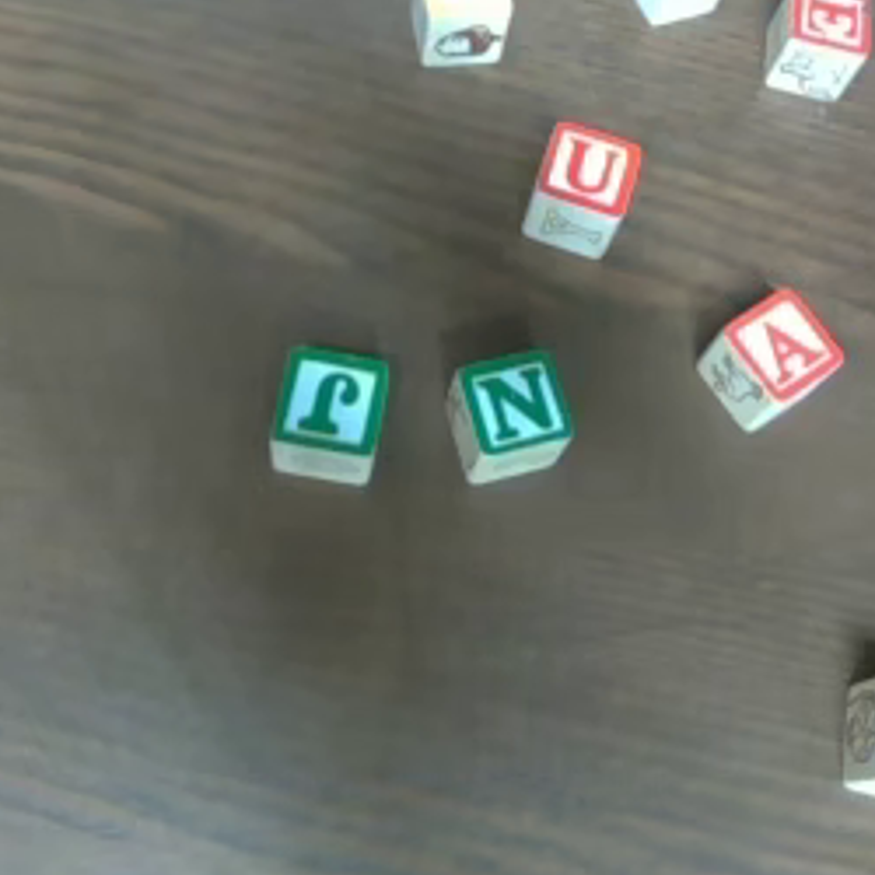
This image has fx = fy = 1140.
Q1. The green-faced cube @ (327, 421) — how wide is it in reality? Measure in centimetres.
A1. About 2.9 centimetres.

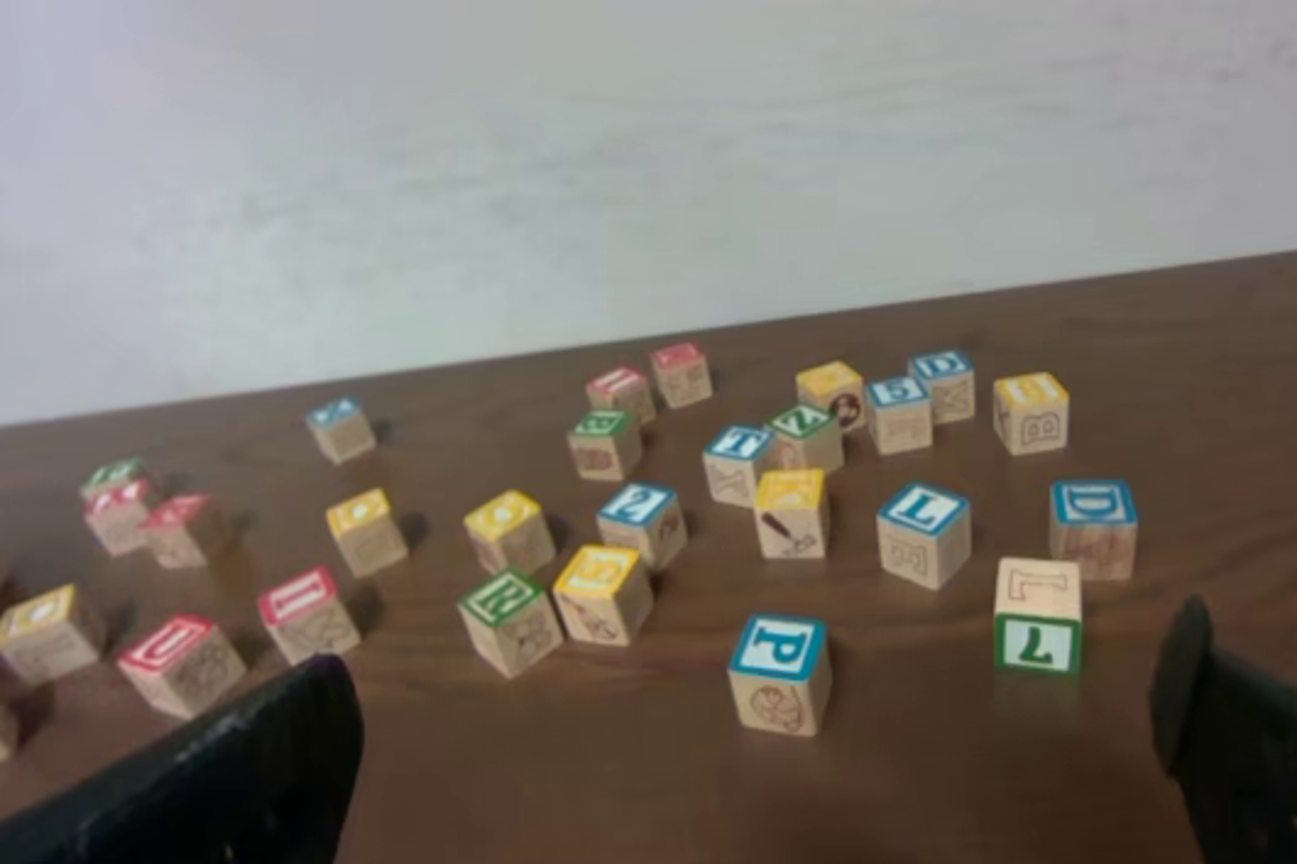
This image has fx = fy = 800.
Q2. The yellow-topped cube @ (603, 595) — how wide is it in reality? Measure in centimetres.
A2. About 4.2 centimetres.

